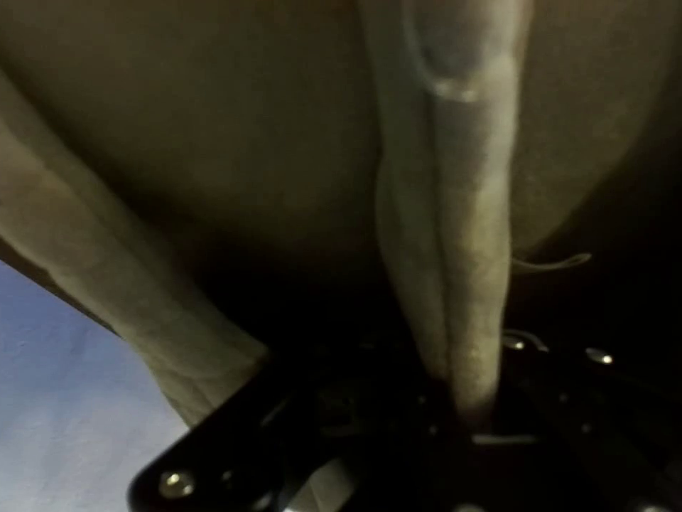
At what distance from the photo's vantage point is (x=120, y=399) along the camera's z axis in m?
0.743

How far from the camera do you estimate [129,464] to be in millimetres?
699

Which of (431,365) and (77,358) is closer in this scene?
(431,365)

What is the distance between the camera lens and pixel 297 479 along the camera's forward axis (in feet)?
0.335

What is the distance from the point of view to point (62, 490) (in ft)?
1.951

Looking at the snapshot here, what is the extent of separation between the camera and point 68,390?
2.217 feet

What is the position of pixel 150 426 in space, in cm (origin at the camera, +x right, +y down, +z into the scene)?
(-28.1, 25.1, 77.0)

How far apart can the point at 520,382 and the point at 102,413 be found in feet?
2.366

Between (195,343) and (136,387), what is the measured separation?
743mm

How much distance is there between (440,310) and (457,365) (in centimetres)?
1.2

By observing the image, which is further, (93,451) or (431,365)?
(93,451)

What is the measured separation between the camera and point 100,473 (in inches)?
25.55

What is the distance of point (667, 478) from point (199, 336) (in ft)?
0.293

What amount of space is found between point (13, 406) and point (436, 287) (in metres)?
0.654

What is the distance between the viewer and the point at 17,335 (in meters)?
0.650

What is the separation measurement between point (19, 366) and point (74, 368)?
0.079 m

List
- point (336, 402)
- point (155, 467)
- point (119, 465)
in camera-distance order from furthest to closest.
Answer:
point (119, 465)
point (336, 402)
point (155, 467)

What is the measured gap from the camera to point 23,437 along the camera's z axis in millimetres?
587

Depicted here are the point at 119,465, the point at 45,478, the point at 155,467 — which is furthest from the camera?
the point at 119,465

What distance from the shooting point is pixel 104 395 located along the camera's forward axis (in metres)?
0.725

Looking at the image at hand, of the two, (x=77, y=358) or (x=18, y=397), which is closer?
(x=18, y=397)

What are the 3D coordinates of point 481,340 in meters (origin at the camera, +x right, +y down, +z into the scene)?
(0.027, 0.016, 0.101)

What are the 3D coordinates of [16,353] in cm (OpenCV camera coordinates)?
(-39.3, 11.9, 63.6)
